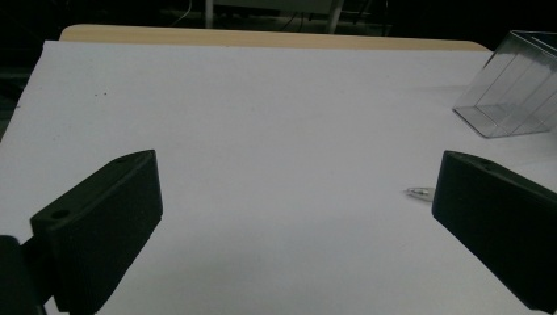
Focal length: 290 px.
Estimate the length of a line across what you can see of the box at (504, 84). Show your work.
Actual span ≈ 11.1 cm
Edges: (504, 38), (504, 135)
Span in the image = 135 − 38 = 97 px
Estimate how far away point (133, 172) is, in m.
0.074
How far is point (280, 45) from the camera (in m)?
0.446
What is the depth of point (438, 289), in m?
0.192
